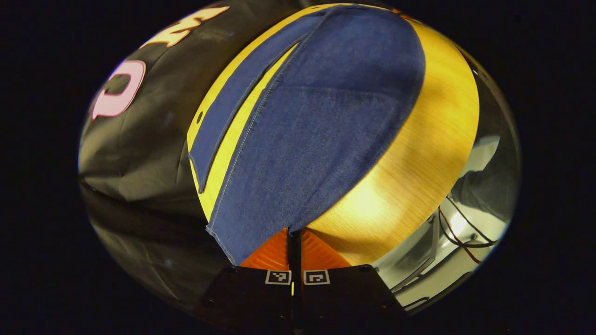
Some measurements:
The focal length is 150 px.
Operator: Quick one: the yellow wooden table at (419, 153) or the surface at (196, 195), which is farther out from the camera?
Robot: the surface at (196, 195)
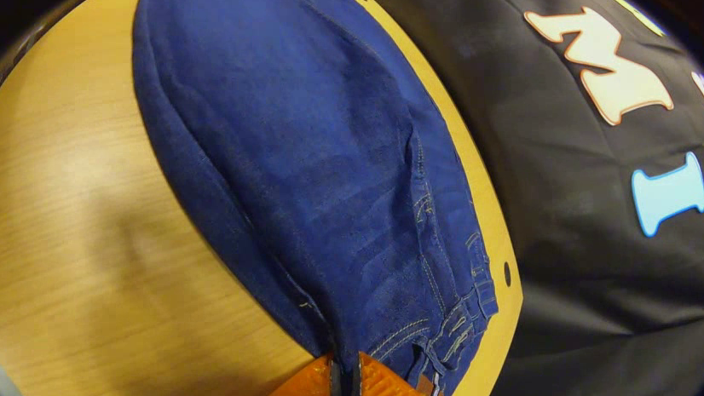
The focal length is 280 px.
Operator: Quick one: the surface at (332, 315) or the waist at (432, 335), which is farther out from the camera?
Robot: the waist at (432, 335)
